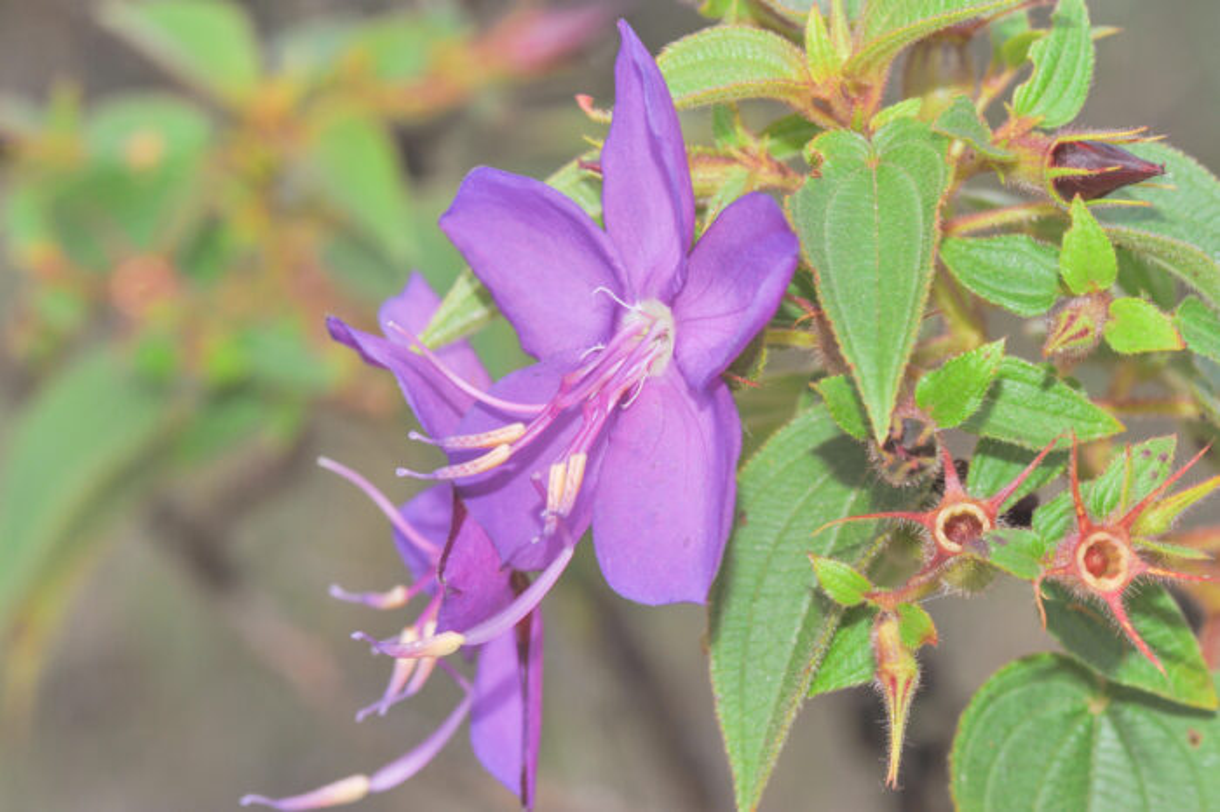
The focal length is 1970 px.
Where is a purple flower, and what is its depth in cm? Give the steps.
Pixel: (617, 352)
Endpoints: (607, 577), (633, 33)
Apparent span = √((633 − 607)² + (577 − 33)²) = 545 px
Actual span ≈ 7.3 cm
Distance from the camera = focal length × actual span / apparent span = 1970 × 7.3 / 545 = 26.4 cm
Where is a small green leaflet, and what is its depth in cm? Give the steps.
Pixel: (872, 248)
Endpoints: (872, 433), (886, 126)
Apparent span = √((886 − 872)² + (433 − 126)²) = 307 px
Actual span ≈ 3.8 cm
Distance from the camera = focal length × actual span / apparent span = 1970 × 3.8 / 307 = 24.4 cm
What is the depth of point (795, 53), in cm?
27.1
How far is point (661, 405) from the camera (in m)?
0.27
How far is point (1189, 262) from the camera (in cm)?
25.9
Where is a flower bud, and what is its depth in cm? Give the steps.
Pixel: (894, 683)
Endpoints: (891, 612), (896, 784)
Apparent span = √((896 − 891)² + (784 − 612)²) = 172 px
Actual span ≈ 2.2 cm
Distance from the camera = focal length × actual span / apparent span = 1970 × 2.2 / 172 = 25.2 cm
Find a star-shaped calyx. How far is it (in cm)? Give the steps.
Pixel: (950, 525)
Endpoints: (870, 596), (1057, 439)
Apparent span = √((1057 − 870)² + (596 − 439)²) = 244 px
Actual span ≈ 3.0 cm
Distance from the camera = focal length × actual span / apparent span = 1970 × 3.0 / 244 = 24.2 cm
